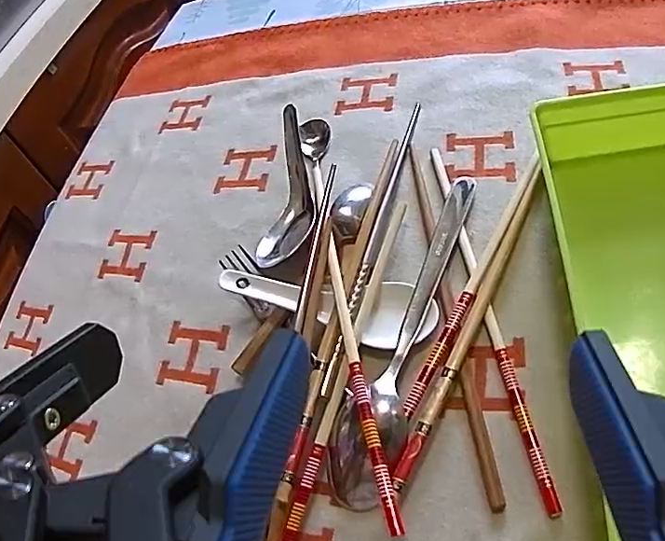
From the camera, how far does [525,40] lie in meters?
0.40

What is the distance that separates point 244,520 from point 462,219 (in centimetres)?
26.8

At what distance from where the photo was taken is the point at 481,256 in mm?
314

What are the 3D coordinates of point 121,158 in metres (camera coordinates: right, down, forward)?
(-0.196, -0.095, 0.489)

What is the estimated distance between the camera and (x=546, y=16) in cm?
40.7

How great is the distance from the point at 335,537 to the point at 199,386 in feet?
0.41

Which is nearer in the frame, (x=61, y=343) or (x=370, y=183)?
(x=61, y=343)

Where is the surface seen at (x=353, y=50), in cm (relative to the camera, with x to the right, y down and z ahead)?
(1.4, -18.6, 46.1)

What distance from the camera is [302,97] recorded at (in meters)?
0.45

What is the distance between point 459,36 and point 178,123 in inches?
10.08

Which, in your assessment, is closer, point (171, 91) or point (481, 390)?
point (481, 390)

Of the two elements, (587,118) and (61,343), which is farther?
(587,118)

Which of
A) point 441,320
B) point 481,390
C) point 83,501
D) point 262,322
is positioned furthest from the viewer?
point 262,322

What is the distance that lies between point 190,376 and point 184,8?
486 millimetres

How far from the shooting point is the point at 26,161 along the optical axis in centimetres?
54.7

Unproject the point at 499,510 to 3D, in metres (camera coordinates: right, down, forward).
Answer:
(0.072, 0.113, 0.239)

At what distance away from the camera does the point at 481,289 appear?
294 mm

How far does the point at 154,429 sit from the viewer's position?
0.33 metres

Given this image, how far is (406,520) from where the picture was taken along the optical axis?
0.836ft

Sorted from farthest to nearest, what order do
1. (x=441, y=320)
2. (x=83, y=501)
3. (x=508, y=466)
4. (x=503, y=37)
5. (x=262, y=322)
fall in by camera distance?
(x=503, y=37) > (x=262, y=322) > (x=441, y=320) > (x=508, y=466) > (x=83, y=501)

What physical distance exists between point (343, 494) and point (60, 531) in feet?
0.69

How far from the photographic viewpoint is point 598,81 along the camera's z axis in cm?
35.4

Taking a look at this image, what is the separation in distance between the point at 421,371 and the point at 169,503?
212 millimetres
